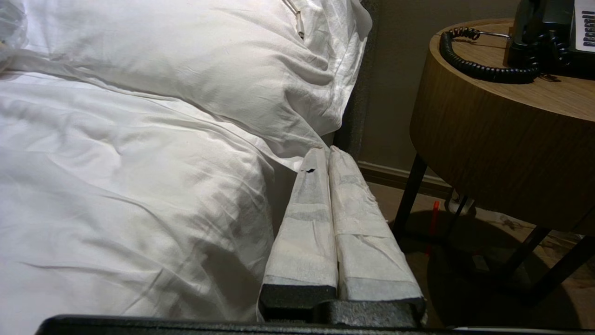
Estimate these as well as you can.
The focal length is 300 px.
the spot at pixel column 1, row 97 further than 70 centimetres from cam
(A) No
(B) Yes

(A)

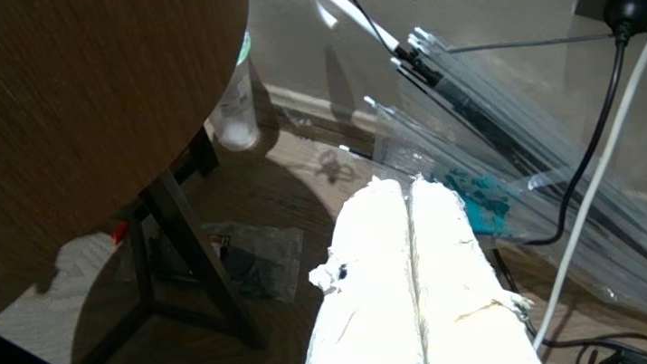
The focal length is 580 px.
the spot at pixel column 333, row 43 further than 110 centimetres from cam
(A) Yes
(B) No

(B)

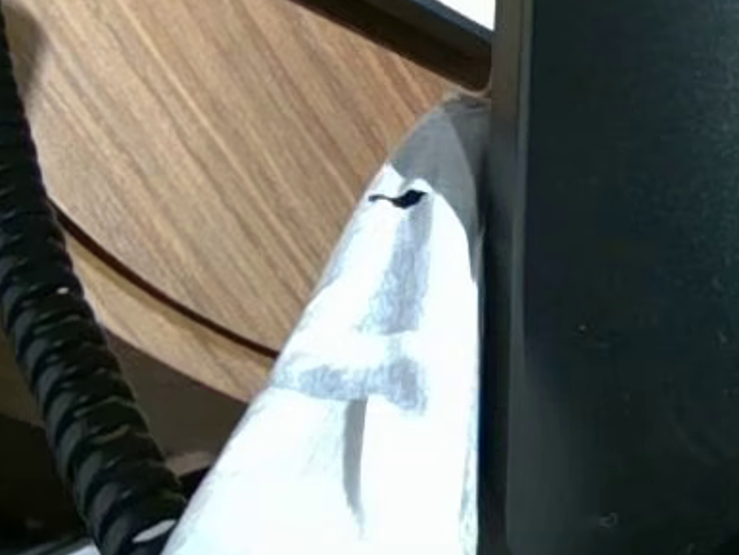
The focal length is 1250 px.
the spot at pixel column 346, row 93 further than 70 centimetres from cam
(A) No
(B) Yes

(A)

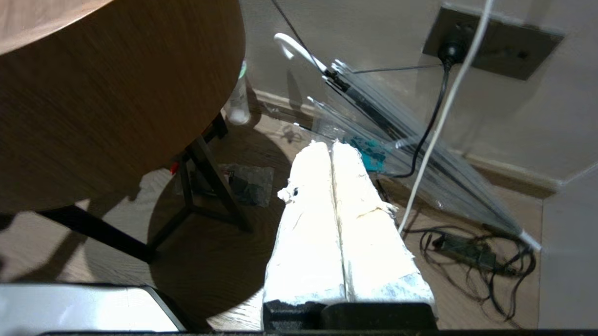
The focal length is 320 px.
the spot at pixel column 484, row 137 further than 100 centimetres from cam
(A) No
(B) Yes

(A)

